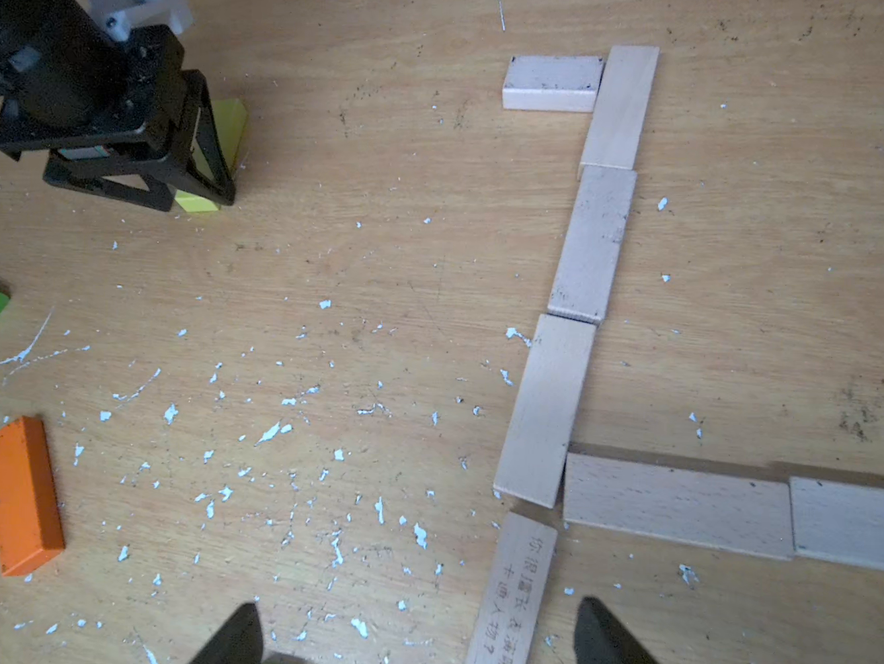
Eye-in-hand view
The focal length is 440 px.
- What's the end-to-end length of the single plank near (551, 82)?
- Best guess, 6.0 centimetres.
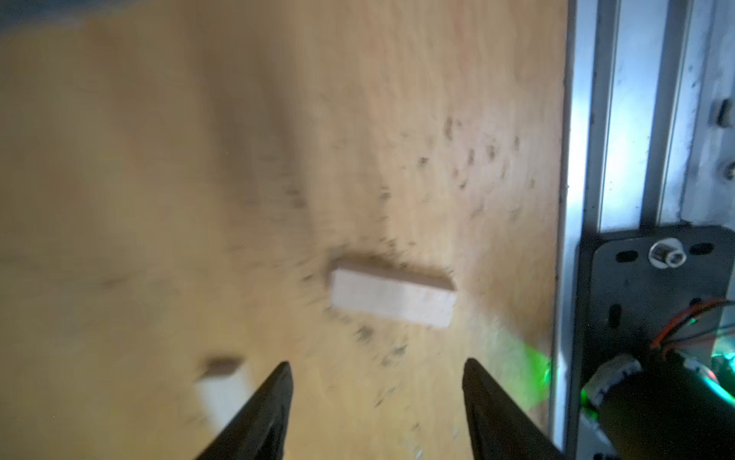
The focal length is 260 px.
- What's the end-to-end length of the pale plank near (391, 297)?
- Best guess, 7.3 centimetres.
